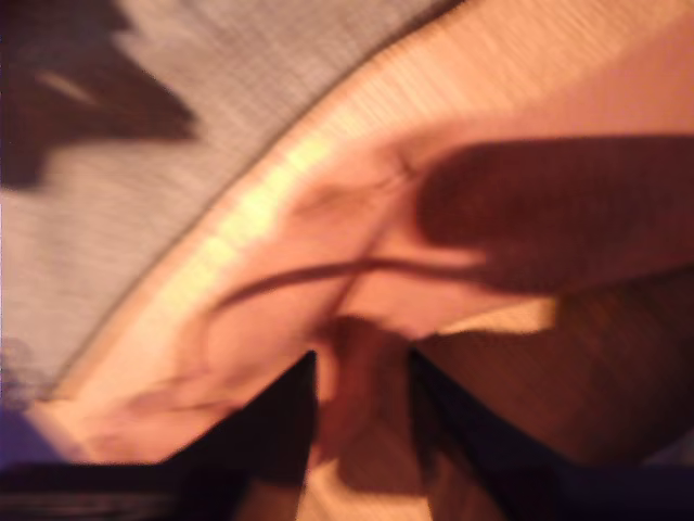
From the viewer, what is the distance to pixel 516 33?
0.135 metres

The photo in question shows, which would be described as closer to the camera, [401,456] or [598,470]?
[598,470]

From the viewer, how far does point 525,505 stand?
63 mm

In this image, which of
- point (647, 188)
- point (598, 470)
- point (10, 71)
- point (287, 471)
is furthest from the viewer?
point (10, 71)

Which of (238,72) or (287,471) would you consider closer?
(287,471)

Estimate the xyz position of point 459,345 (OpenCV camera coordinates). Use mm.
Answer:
(32, 25, 148)

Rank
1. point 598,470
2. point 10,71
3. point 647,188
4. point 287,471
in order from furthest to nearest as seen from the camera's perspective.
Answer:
1. point 10,71
2. point 647,188
3. point 287,471
4. point 598,470

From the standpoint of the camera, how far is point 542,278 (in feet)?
0.450

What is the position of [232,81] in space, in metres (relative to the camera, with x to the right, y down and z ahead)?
(-0.036, -0.053, 0.145)

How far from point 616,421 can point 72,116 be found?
0.615ft

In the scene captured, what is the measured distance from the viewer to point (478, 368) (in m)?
0.148

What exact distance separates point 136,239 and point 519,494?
13.3cm

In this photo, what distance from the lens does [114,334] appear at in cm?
16.0

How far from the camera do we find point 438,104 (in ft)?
0.458

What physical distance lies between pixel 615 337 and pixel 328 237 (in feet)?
0.288

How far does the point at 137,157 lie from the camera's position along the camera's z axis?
151 mm

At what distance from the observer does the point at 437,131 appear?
0.139m

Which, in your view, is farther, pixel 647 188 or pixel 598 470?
pixel 647 188

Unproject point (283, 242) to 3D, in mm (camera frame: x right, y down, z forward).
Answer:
(-21, -6, 145)

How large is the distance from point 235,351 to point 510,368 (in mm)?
83

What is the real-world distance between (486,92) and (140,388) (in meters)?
0.140

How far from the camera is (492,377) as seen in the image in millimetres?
148

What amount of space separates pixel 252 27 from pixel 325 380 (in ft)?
0.345
